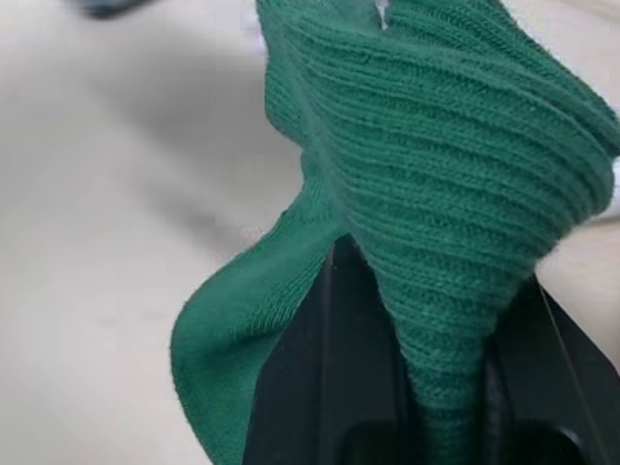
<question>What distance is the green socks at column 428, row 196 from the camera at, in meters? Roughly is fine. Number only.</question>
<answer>0.06</answer>
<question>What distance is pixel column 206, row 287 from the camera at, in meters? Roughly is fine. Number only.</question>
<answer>0.12</answer>
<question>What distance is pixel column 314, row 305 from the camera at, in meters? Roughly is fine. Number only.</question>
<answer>0.07</answer>
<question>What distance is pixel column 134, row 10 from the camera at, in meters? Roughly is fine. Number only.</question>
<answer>0.42</answer>
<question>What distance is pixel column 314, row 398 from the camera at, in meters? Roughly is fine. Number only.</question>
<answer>0.06</answer>
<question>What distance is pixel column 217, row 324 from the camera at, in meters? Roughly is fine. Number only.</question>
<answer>0.11</answer>
